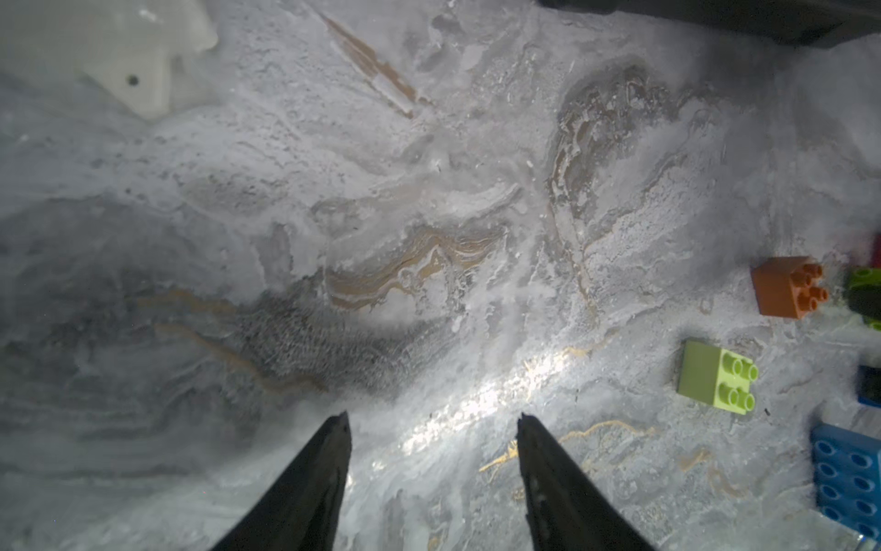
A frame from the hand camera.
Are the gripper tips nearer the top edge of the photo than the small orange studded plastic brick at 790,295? no
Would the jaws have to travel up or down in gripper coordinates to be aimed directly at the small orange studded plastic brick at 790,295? down
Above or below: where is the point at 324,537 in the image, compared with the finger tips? below
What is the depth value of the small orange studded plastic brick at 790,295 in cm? 20.3
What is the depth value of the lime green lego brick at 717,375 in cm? 17.6
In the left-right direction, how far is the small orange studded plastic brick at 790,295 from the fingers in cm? right by 23.6
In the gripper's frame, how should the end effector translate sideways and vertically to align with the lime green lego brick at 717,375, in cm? right by 16.2 / down by 4.6
